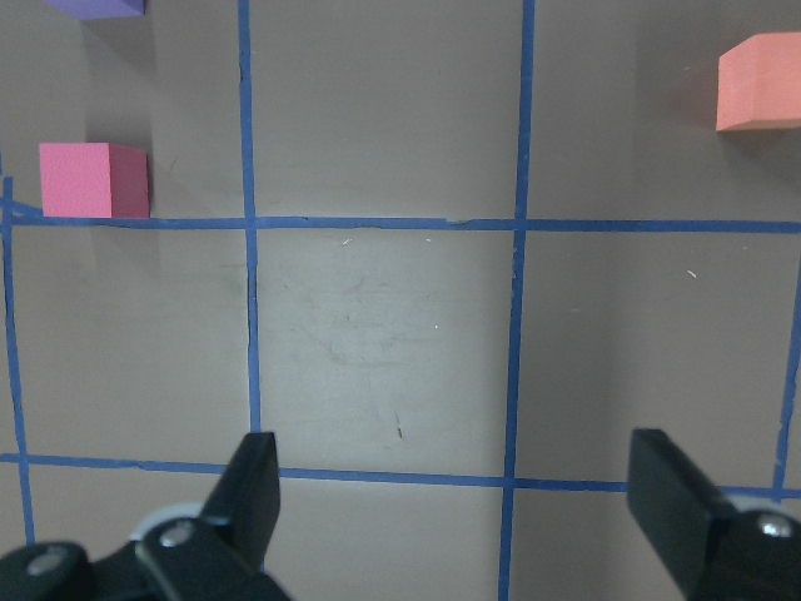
Question: Does a push to the right in the image carry the orange block at (760,69) away from or toward the pinkish-red block at (90,178)?
Options: away from | toward
Answer: away from

Question: In the camera image, is it false that the pinkish-red block at (90,178) isn't on the orange block at (760,69)'s left?
Options: no | yes
Answer: yes

